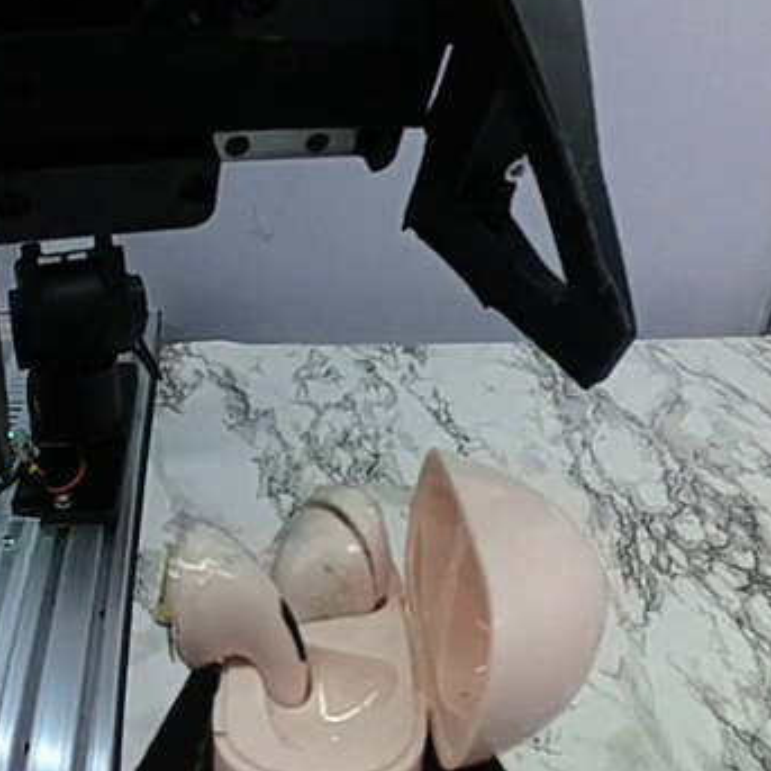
Width of the earbud at column 336, row 558 please.
Answer:
13 millimetres
Of the two, the charging case at column 475, row 652 and the earbud at column 336, row 558, which is closest to the camera?
Answer:
The charging case
